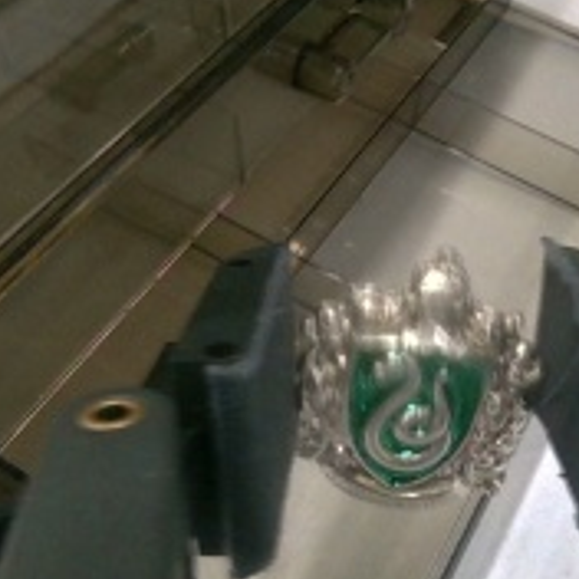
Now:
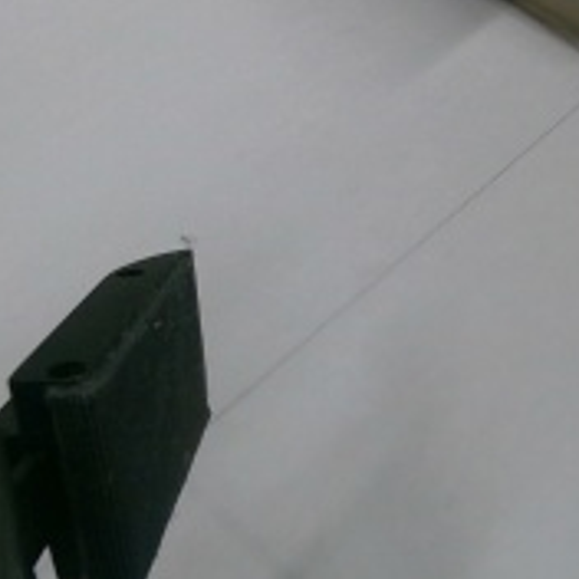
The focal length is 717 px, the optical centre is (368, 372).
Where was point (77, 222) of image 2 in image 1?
out of view
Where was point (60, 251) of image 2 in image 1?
out of view
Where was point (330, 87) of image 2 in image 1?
out of view
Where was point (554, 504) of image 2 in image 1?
out of view
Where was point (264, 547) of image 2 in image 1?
out of view
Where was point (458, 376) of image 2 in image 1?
out of view
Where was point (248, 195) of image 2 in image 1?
out of view
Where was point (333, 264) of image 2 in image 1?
out of view
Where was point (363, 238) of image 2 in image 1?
out of view
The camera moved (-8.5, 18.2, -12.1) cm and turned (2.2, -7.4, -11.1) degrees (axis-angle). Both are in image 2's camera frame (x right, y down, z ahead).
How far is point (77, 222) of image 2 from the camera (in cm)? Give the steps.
In image 1: out of view, so can't triangulate
Depth ≈ 20.3 cm
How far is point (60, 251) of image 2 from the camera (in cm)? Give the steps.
In image 1: out of view, so can't triangulate
Depth ≈ 19.7 cm
